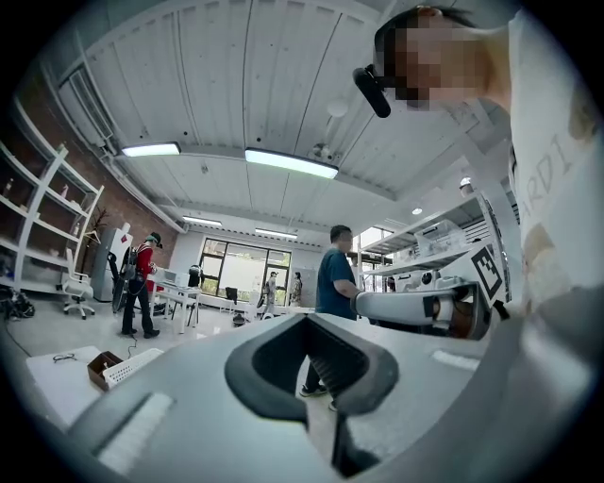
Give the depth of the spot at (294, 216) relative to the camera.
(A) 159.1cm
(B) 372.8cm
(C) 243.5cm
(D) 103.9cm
B
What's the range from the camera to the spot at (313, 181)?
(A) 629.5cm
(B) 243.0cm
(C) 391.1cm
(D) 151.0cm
B
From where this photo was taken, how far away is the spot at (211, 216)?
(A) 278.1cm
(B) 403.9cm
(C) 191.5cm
B
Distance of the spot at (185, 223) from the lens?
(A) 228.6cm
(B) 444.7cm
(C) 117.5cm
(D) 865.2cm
B
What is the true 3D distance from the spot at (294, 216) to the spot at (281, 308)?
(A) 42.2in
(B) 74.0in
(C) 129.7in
C
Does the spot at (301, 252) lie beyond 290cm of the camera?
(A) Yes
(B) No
A
